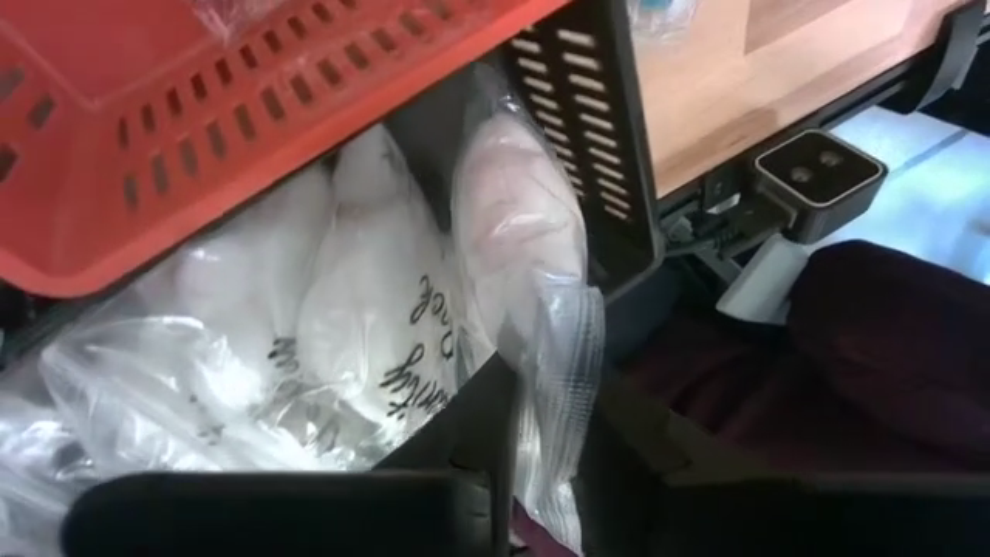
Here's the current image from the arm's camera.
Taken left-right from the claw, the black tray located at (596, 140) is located 2.2 cm to the right.
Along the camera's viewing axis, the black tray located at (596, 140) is 16.7 cm out.
